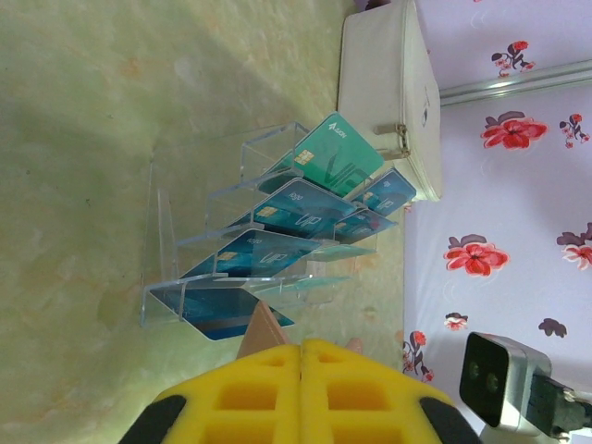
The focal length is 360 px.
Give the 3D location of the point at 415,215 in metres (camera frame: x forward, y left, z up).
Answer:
(0.828, -0.273, 0.013)

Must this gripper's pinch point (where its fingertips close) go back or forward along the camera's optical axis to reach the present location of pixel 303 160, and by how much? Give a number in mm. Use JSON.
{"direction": "forward", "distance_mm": 97}

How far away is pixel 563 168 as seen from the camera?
70.5 centimetres

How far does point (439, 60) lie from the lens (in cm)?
72.5

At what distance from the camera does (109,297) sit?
7.43 inches

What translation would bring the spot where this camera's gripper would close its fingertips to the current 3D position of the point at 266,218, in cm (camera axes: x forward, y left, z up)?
(10.5, 1.7, 3.1)

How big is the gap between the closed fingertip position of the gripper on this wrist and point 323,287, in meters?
0.324

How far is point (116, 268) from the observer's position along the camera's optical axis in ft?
0.632

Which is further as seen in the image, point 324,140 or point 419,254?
point 419,254

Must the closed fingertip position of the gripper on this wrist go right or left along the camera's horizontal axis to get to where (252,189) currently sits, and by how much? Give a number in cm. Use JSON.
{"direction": "left", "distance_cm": 2.3}

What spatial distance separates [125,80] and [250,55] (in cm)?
13.6

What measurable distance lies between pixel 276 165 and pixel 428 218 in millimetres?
701

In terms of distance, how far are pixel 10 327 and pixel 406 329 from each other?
75.8cm

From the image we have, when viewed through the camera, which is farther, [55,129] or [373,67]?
[373,67]

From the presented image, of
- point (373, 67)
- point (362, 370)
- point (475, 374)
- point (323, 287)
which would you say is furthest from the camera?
point (373, 67)

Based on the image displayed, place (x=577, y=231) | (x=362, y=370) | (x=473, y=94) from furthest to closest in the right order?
(x=473, y=94) > (x=577, y=231) > (x=362, y=370)

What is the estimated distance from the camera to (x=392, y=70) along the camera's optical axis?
0.445 metres

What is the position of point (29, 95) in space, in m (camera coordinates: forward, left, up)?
(0.160, 0.118, 0.056)

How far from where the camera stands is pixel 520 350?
0.184m

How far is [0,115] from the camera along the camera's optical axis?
150mm

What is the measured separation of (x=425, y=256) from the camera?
2.623 ft

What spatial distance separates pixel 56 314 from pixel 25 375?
0.087 ft

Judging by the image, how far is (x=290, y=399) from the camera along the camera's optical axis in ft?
0.204

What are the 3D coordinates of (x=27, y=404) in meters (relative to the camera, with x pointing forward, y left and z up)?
(0.154, 0.115, -0.078)

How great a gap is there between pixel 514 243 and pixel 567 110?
288mm

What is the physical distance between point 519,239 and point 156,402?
2.645 ft

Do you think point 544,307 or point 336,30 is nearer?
point 336,30
